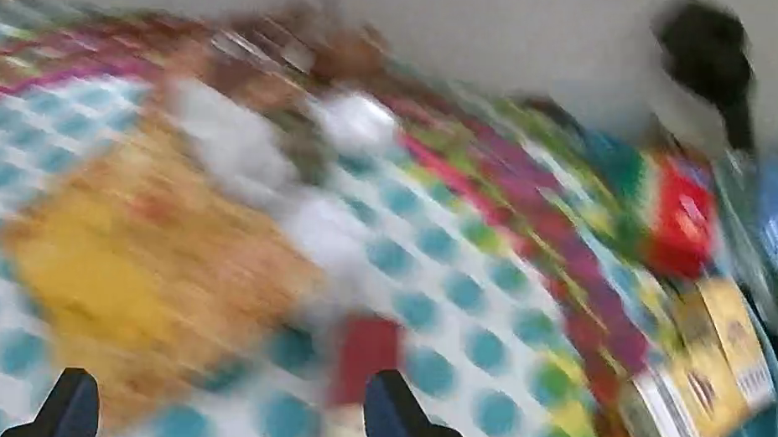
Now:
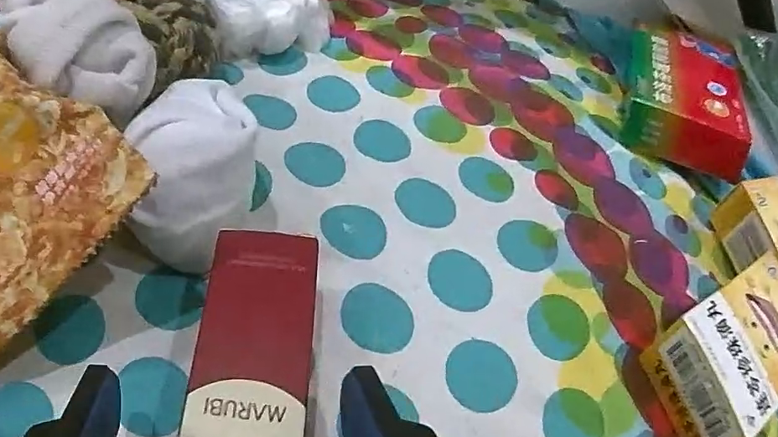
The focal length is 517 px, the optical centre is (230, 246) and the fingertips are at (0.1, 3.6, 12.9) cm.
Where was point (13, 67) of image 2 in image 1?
[192, 170]
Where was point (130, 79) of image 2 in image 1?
[274, 188]
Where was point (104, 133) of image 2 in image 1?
[274, 237]
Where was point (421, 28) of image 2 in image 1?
[466, 142]
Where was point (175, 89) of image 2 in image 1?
[305, 199]
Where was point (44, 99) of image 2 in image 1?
[223, 202]
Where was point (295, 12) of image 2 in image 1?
[377, 130]
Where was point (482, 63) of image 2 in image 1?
[511, 177]
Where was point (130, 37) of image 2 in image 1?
[274, 154]
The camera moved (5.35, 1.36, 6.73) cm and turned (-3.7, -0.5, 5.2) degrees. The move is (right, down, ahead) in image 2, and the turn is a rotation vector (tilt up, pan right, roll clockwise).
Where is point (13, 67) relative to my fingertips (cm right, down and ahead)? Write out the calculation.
Match in image 1: (192, 170)
Lens distortion: too large to triangulate
Depth by eye ≈ 15.3 cm
Right of the camera ≈ -7.2 cm
Down from the camera ≈ -5.9 cm
From the fingertips = (right, down, depth) - fingertips = (-7.2, -5.9, 15.3) - (0.1, 3.6, 12.9) = (-7.3, -9.5, 2.4) cm
Between the fingers? no
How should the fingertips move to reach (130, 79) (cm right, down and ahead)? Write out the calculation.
Match in image 1: (274, 188)
Lens distortion: small
With the camera's turn undone = (274, 188) rotated by (3.7, 0.5, -5.2) degrees = (272, 150)
Disparity in x = 272 - 130 = 142 px
Pixels from centre = 272 - 230 = 42 px
Depth = (focal length · move right - pixels from centre · move ahead) / disparity = (517 · 5.35 - 42 · 6.73) / 142 = (2765.95 - 282.66) / 142 = 2483.29 / 142 = 17.5 cm
Right of the camera ≈ -3.6 cm
Down from the camera ≈ -6.0 cm
From the fingertips = (right, down, depth) - fingertips = (-3.6, -6.0, 17.5) - (0.1, 3.6, 12.9) = (-3.7, -9.6, 4.6) cm
Between the fingers? no
